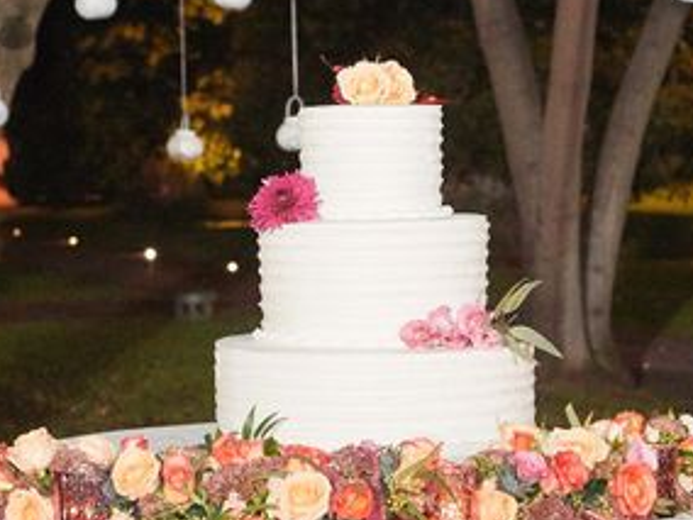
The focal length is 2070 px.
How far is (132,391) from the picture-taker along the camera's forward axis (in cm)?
1529

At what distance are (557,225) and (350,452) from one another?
10.1 meters

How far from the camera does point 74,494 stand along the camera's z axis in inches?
170

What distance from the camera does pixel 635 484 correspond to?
431 cm

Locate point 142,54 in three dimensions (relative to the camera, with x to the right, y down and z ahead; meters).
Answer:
(-2.75, -2.76, 28.00)

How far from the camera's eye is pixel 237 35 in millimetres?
24368

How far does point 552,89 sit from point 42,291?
10.1 m

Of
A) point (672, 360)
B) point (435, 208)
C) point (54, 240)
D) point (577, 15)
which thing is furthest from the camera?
point (54, 240)

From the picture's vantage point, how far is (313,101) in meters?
22.6

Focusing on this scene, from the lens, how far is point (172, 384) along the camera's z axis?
50.8ft

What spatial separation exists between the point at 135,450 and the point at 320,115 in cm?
114

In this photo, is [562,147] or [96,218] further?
[96,218]

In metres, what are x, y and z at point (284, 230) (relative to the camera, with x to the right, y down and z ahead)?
(-0.15, -0.07, 4.98)

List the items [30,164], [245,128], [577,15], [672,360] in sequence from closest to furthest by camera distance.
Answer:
1. [577,15]
2. [672,360]
3. [245,128]
4. [30,164]

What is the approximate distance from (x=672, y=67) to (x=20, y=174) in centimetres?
1662

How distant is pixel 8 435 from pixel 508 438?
919 cm

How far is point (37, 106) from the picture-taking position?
34.6 metres

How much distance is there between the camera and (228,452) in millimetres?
4340

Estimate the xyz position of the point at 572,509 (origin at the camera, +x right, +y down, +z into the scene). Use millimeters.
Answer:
(477, 526, 4372)

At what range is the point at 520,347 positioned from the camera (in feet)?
16.0

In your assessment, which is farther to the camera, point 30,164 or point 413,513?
point 30,164

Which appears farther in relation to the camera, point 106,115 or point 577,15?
point 106,115

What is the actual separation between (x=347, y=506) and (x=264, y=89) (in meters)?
20.5
